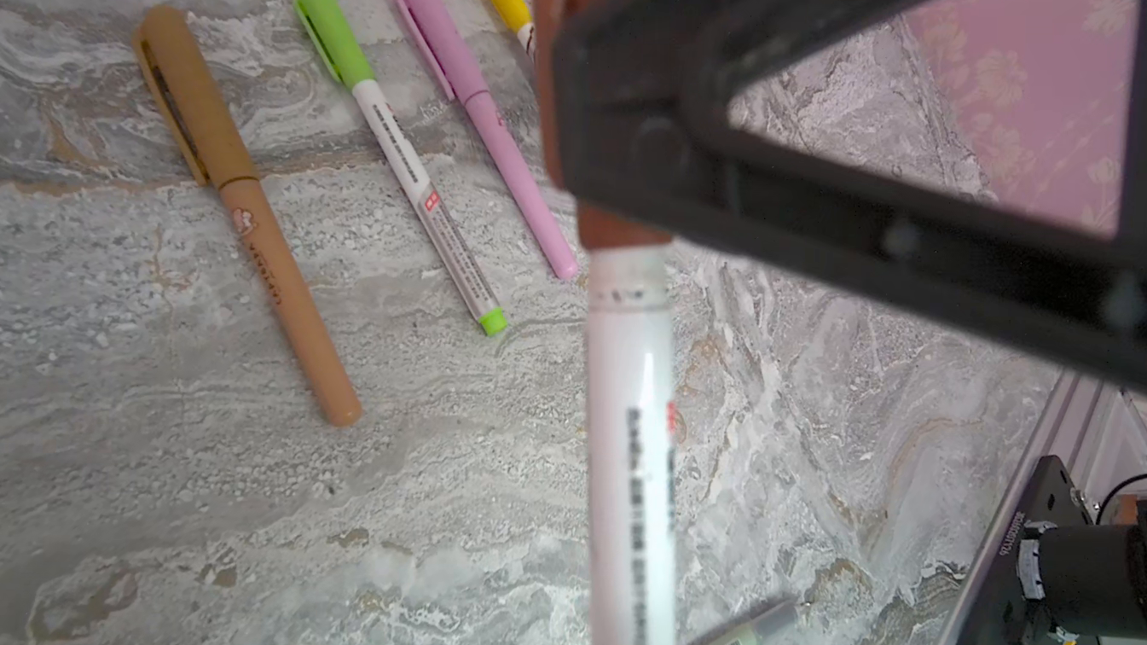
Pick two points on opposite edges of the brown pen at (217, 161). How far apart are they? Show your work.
Physical span ≈ 13.7 cm
Endpoints: (147, 12), (342, 426)
Apparent span = √((342 - 147)² + (426 - 12)²) = 458 px
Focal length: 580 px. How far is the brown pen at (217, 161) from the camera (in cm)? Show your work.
Distance from the camera = focal length × physical span / apparent span = 580 × 13.7 / 458 = 17.3 cm
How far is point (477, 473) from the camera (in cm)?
21.2
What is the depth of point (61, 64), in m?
0.175
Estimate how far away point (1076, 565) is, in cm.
35.3
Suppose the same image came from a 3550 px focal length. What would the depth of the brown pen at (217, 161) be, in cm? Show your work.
Distance from the camera = focal length × physical span / apparent span = 3550 × 13.7 / 458 = 106.2 cm
